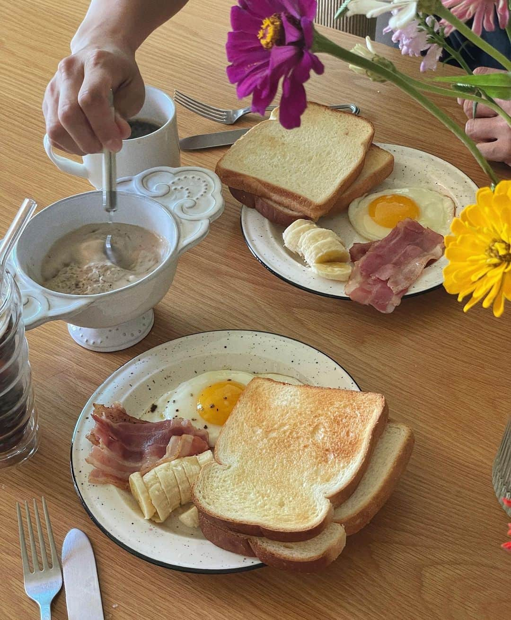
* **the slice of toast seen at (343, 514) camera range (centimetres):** 76.4
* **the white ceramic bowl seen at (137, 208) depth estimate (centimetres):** 92.1
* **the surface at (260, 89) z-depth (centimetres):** 58.5
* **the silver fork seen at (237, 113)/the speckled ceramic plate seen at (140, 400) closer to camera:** speckled ceramic plate
